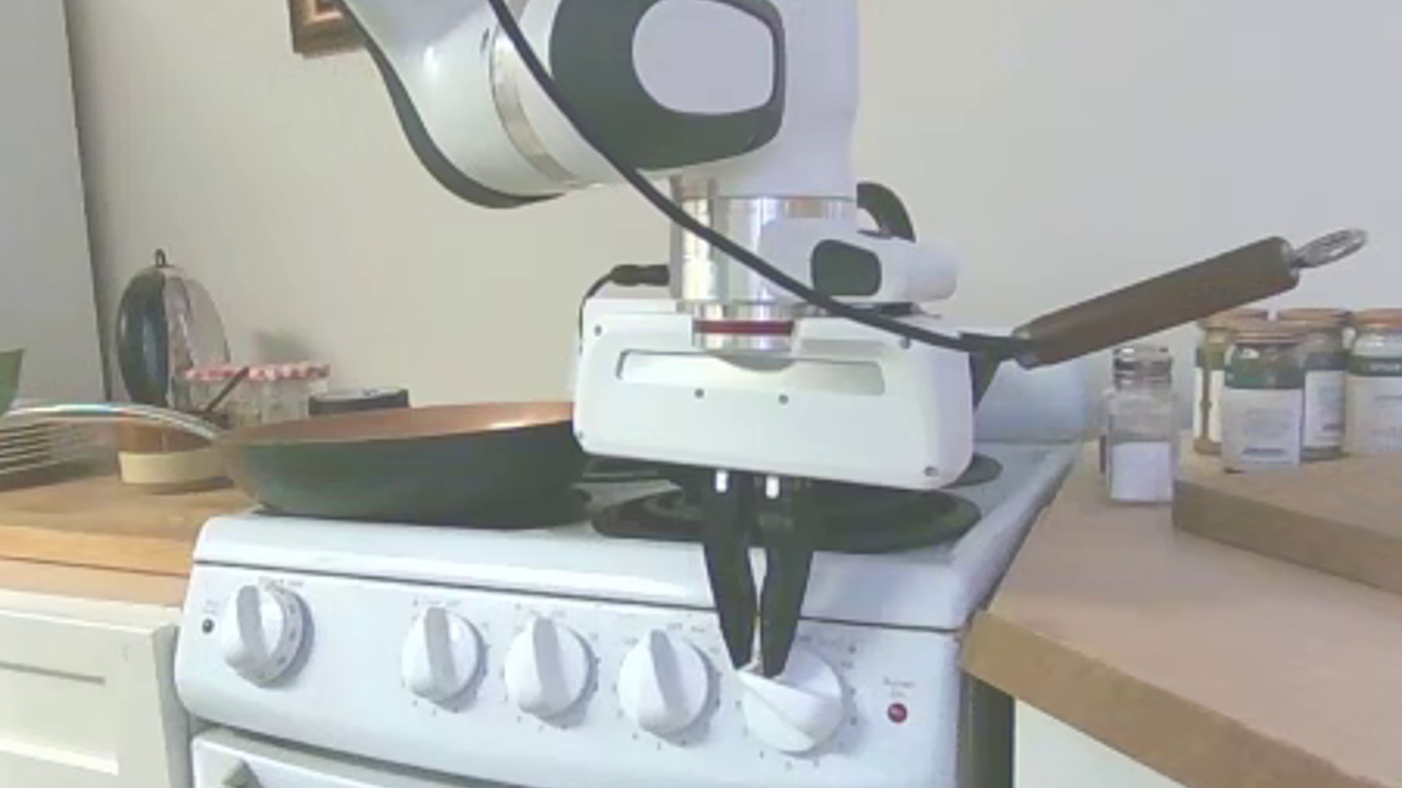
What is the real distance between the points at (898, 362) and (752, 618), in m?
0.152
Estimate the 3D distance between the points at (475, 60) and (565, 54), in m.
0.067
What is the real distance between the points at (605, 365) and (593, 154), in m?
0.153
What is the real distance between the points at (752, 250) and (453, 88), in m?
0.147
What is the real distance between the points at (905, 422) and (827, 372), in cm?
4.3
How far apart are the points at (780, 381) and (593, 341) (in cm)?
10.6
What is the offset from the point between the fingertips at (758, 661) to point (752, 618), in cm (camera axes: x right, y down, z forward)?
-0.3, -2.1, -0.2
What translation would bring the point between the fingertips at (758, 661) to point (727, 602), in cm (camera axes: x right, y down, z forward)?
-1.6, -3.0, -0.5
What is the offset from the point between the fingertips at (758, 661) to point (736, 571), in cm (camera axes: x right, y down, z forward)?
-1.2, -4.5, -1.0
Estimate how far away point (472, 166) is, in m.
0.554
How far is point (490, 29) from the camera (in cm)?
51.2
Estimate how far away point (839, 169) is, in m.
0.542
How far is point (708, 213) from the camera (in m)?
0.542
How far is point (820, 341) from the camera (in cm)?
53.8
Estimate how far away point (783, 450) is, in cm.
55.9
